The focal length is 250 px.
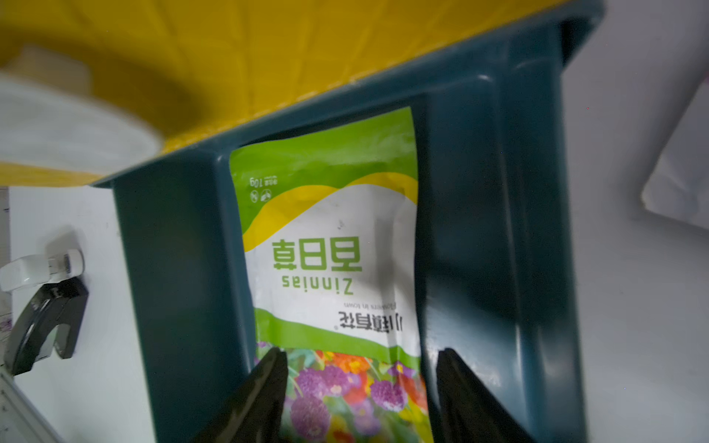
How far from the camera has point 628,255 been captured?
0.318ft

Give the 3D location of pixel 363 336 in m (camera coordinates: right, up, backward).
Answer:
(0.004, -0.055, -0.126)

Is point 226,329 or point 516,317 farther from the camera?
point 226,329

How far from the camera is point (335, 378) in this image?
0.137m

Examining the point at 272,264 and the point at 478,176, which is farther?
the point at 272,264

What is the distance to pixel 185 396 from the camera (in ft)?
0.433

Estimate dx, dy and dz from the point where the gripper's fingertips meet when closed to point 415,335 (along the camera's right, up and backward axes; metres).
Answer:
(0.029, -0.002, -0.026)

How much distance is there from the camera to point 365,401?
0.434 feet

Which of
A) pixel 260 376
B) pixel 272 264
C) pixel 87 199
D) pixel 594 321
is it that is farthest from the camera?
pixel 87 199

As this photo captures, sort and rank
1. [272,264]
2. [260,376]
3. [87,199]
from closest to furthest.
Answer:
[260,376] < [272,264] < [87,199]

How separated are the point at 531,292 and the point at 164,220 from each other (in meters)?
0.181

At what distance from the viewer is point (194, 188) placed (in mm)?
146

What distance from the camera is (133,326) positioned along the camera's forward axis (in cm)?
24.2

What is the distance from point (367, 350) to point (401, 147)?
95mm

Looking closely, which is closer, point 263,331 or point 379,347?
point 379,347

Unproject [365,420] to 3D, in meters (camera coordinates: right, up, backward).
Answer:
(0.005, -0.101, -0.134)

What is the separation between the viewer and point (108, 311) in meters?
0.260

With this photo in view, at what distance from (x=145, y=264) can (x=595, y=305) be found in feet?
0.671

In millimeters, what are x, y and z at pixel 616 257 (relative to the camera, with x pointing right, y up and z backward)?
(103, -14, -98)

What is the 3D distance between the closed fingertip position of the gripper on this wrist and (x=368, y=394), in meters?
0.050

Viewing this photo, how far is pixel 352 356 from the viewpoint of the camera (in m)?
0.131

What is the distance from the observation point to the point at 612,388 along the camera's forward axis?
0.334ft

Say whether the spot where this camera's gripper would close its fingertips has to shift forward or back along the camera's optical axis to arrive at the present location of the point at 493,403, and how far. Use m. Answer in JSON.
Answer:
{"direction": "back", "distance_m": 0.028}

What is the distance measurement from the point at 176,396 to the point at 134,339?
0.170 m

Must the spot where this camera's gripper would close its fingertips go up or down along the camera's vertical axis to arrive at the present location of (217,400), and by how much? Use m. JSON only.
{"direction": "down", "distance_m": 0.048}

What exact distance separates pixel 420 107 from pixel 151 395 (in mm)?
184

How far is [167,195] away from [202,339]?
0.078 m
